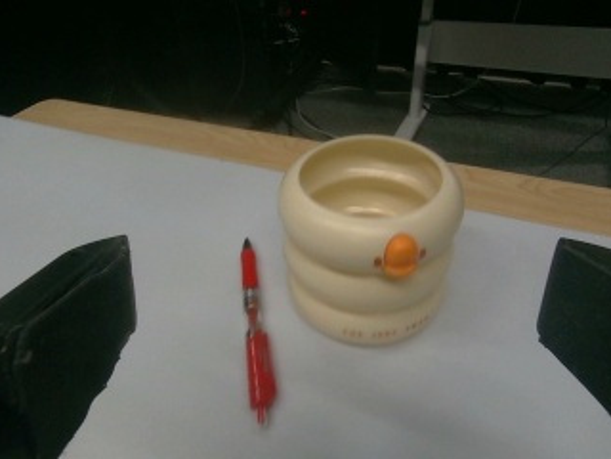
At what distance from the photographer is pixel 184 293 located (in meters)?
0.302

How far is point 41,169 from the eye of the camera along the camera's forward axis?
446 mm

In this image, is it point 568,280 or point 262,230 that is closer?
point 568,280

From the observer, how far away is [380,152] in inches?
10.30

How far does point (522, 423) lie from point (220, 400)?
0.543 feet

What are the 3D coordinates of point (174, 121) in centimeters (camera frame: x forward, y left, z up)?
(55.5, 17.7, 14.6)

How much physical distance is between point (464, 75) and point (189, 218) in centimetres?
201.5

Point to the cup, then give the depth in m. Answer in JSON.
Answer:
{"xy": [373, 249], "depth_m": 0.203}

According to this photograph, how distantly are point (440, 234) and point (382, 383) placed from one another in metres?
0.097

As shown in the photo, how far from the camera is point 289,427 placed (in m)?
0.227

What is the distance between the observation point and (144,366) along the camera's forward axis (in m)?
0.259

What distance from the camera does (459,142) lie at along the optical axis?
1.628m

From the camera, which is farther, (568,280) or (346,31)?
(346,31)

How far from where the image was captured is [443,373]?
24.6 centimetres

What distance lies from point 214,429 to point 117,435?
55 millimetres

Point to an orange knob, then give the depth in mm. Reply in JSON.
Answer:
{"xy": [401, 253], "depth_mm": 198}

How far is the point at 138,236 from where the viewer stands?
35.3 cm

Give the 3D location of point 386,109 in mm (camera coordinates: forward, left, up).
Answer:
(1867, -362, 534)

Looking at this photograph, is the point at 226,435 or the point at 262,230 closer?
the point at 226,435
